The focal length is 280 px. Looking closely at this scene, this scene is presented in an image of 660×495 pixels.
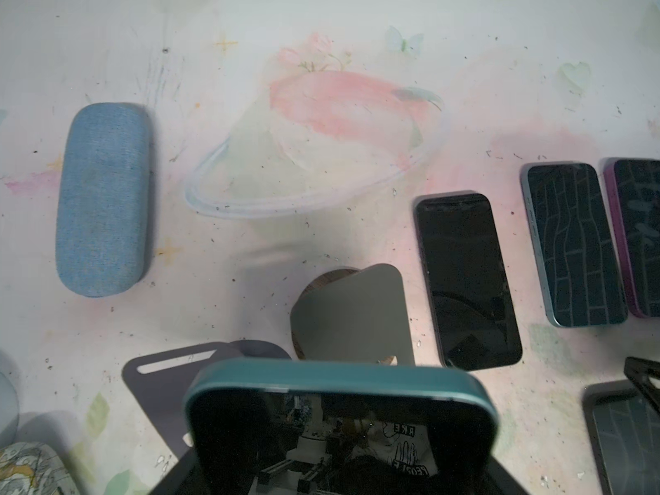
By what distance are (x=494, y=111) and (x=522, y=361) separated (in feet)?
0.782

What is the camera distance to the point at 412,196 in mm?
275

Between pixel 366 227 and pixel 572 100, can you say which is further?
pixel 572 100

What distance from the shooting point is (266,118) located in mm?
294

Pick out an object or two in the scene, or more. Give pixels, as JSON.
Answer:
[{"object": "purple-grey phone stand", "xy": [181, 372]}, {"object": "teal-edged phone", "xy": [340, 429]}]

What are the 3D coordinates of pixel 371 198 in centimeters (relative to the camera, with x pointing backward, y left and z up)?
(-27.3, -4.0, 4.2)

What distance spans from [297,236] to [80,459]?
239mm

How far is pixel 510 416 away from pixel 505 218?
167 mm

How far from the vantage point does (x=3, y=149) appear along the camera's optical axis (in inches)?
10.94

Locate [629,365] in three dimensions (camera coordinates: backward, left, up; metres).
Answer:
(-0.183, -0.207, -0.076)

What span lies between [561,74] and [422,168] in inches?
7.77

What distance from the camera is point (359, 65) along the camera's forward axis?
31.4 cm

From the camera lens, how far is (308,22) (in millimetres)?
328

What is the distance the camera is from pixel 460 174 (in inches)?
11.12

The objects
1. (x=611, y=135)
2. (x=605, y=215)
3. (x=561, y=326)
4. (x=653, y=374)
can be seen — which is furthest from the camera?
(x=611, y=135)

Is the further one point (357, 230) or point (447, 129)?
point (447, 129)

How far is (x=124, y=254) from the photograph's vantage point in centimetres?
22.8

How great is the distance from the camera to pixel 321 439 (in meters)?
0.064
